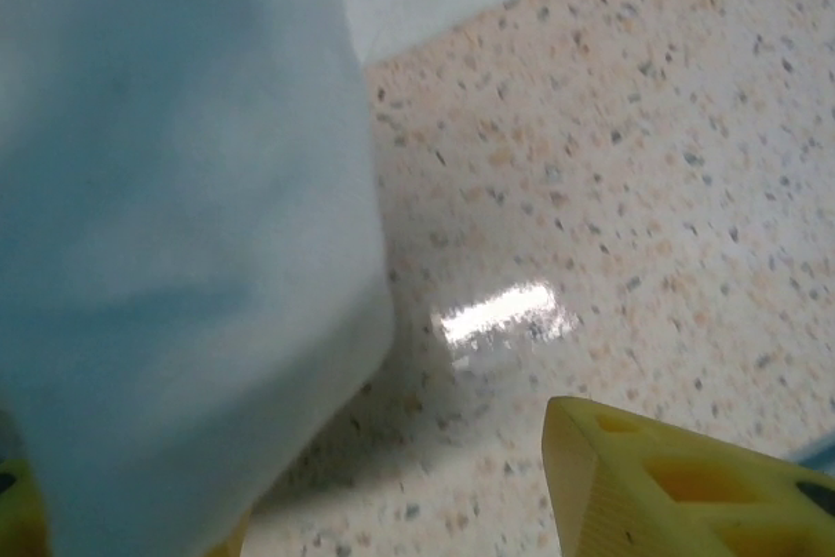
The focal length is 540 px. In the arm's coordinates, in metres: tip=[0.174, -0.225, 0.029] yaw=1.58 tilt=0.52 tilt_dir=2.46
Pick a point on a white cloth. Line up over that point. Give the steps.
White cloth: pixel (171, 304)
Going straight down, the gripper lands at: (372, 388)
Offset right in the picture ≈ -0.038 m
Offset up in the picture ≈ 0.021 m
Picture right, in the arm's axes = (cos(yaw), sin(yaw)) = (cos(1.58), sin(1.58)) = (-0.009, 1.000)
Picture up, in the arm's axes = (-sin(yaw), cos(yaw)) = (-1.000, -0.009)
Move = offset right * picture right + offset up * picture up = -0.038 * (-0.009, 1.000) + 0.021 * (-1.000, -0.009) = (-0.021, -0.038) m
Goal = tip + move = (0.174, -0.225) + (-0.021, -0.038) = (0.153, -0.263) m
Length of the move = sqrt((-0.021)^2 + (-0.038)^2) = 0.043 m
Lined up before moving (within 0.02 m)? 0.043 >= 0.02, so no
